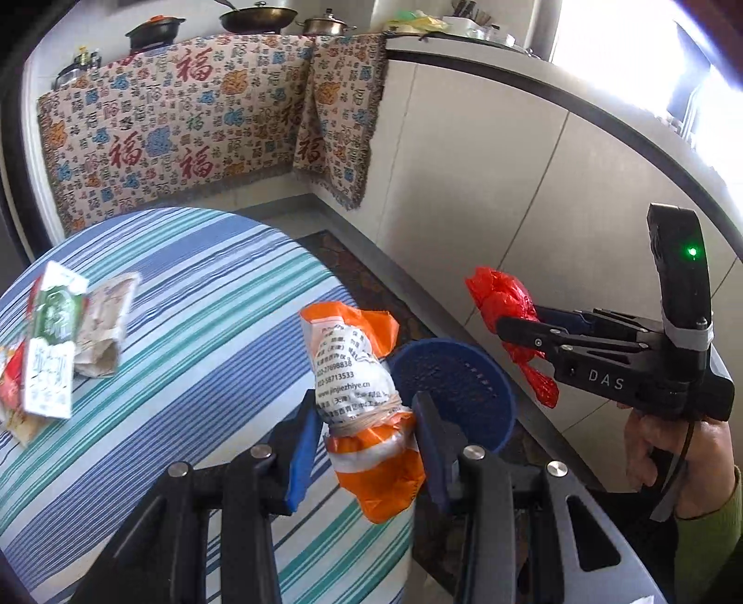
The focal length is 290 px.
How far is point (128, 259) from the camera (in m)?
0.26
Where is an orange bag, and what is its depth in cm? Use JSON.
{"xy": [370, 443], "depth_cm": 10.0}
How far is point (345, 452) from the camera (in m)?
0.10
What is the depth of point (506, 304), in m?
0.17
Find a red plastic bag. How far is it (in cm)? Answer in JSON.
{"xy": [499, 294], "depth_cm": 17.0}
